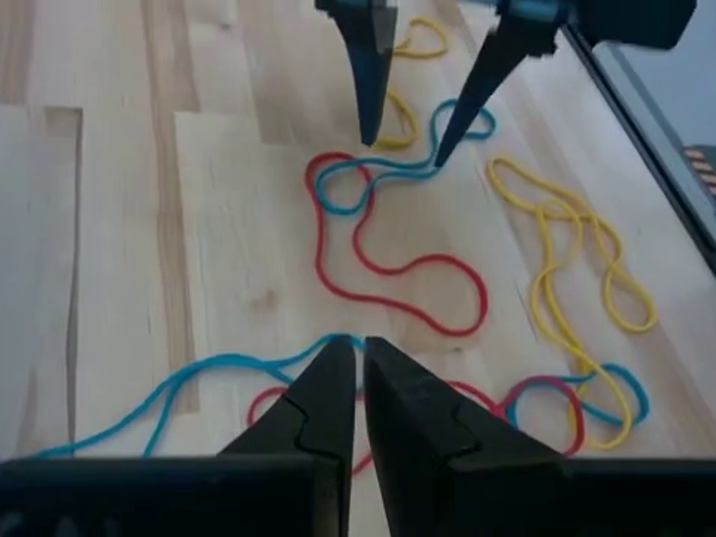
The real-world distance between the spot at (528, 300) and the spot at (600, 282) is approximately 5.4 cm.
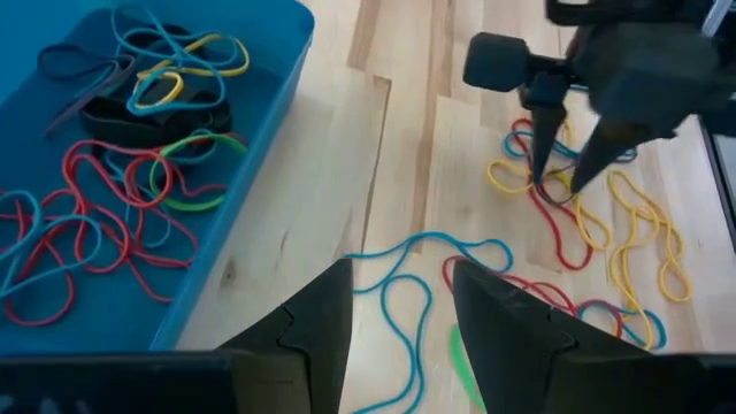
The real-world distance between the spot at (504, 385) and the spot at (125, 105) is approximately 25.8 cm.
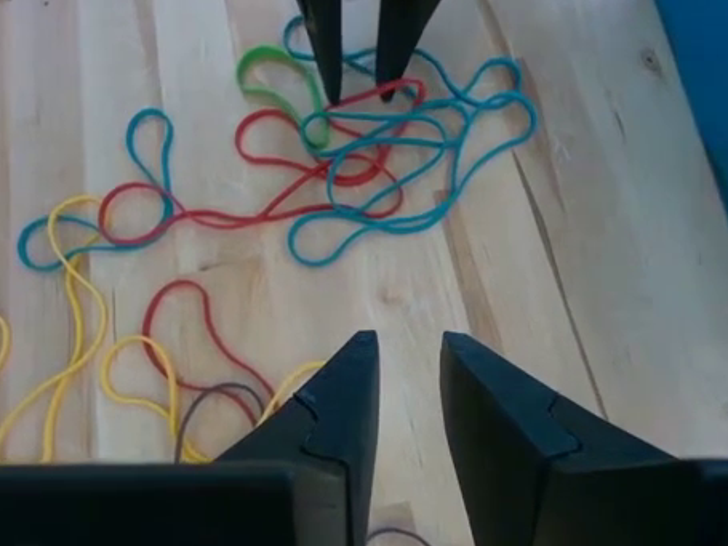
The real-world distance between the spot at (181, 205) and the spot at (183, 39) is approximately 10.7 cm.
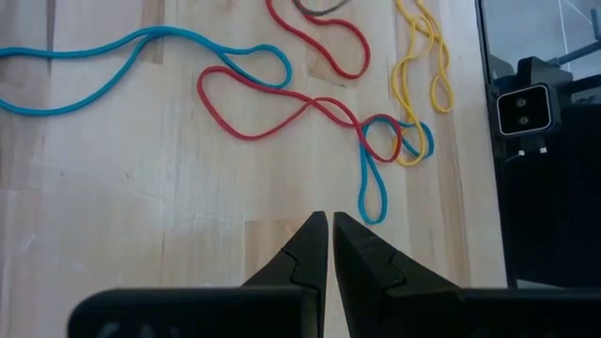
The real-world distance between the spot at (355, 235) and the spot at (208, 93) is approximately 11.8 cm.
